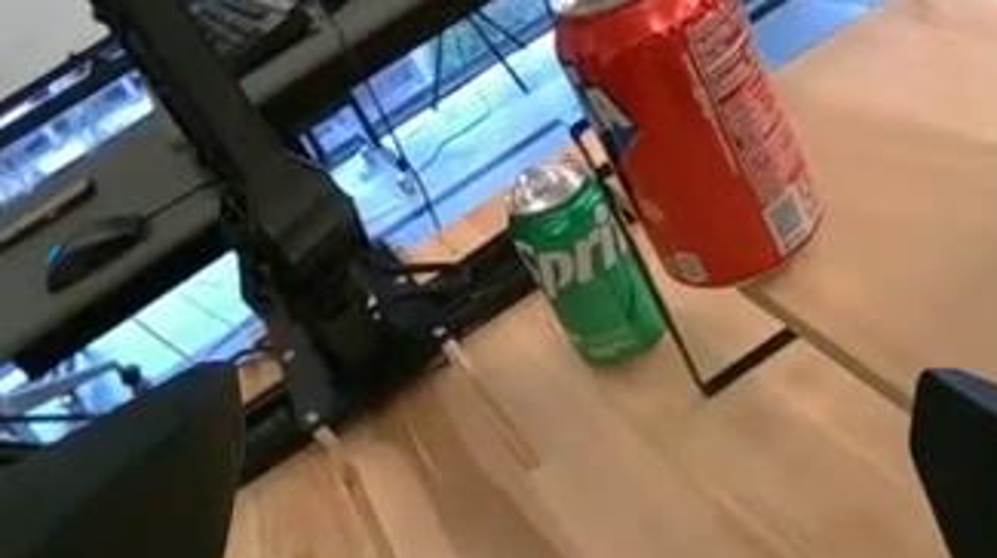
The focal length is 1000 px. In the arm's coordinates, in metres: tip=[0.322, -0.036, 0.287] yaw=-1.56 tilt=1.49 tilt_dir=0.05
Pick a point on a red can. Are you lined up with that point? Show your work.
Red can: pixel (658, 38)
Going straight down, the gripper lands: below the image
Error right in the image ≈ 0.022 m
Error up in the image ≈ 0.226 m
Image right, in the arm's axes = (cos(yaw), sin(yaw)) = (cos(-1.56), sin(-1.56)) = (0.011, -1.000)
Image up, in the arm's axes = (-sin(yaw), cos(yaw)) = (1.000, 0.011)
Move = error right × image right + error up × image up = 0.022 × (0.011, -1.000) + 0.226 × (1.000, 0.011) = (0.226, -0.020) m
Target = tip + move = (0.322, -0.036) + (0.226, -0.020) = (0.548, -0.056) m
Length of the move = √(0.226² + (-0.020)²) = 0.227 m
Lined up (within 0.02 m)? 0.227 ≥ 0.02, so no
